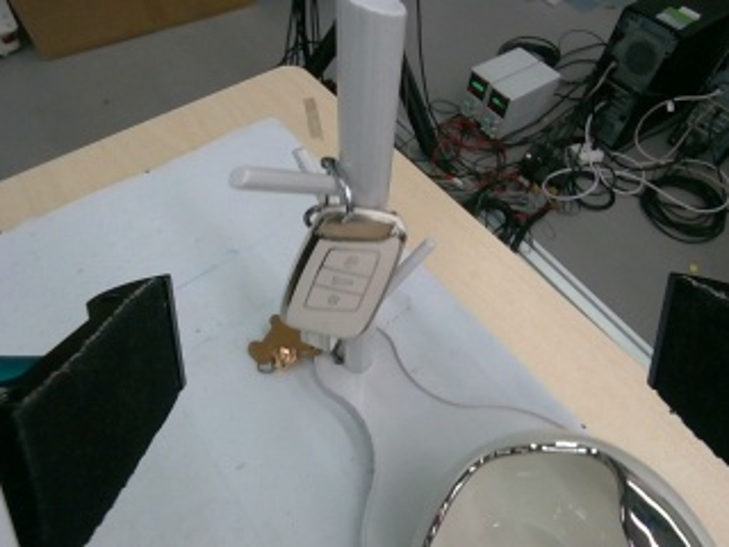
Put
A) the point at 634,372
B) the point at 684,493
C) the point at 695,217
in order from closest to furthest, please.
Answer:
the point at 684,493 → the point at 634,372 → the point at 695,217

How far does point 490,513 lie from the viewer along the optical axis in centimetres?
24.7

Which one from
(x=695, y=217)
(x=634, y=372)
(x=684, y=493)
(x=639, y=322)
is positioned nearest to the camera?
(x=684, y=493)

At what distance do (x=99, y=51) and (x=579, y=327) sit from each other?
5.679 feet

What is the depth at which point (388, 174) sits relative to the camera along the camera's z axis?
0.601 ft

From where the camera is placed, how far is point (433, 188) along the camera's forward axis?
470 millimetres

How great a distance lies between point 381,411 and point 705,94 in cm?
137.8

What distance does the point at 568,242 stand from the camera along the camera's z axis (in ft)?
3.949

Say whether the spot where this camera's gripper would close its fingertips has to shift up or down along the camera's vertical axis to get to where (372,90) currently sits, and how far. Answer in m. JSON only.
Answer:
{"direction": "up", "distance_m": 0.065}

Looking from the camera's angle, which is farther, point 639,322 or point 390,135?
point 639,322

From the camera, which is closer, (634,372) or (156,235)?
(634,372)

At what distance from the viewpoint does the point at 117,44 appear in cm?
159.3

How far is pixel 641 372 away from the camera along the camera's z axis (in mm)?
369

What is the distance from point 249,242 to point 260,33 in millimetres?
1507

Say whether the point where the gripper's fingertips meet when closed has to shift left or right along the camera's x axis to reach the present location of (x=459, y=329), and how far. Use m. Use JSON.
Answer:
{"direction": "right", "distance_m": 0.061}

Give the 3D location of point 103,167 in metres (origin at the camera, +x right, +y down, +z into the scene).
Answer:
(-0.250, -0.102, 0.470)

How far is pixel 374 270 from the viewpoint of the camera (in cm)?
19.9

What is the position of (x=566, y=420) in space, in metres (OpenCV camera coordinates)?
(0.135, 0.098, 0.330)

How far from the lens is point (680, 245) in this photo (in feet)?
3.976

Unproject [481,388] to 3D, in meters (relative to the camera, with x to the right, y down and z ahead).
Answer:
(0.080, 0.078, 0.336)

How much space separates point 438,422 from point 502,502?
0.240 feet

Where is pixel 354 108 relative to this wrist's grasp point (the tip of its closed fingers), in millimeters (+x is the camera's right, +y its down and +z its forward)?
(-11, -62, 47)

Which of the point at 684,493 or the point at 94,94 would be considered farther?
the point at 94,94

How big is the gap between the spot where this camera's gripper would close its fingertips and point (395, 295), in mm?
268

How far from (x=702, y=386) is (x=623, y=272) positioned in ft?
3.976

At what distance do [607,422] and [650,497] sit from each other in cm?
15.8

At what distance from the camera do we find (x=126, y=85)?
1478 millimetres
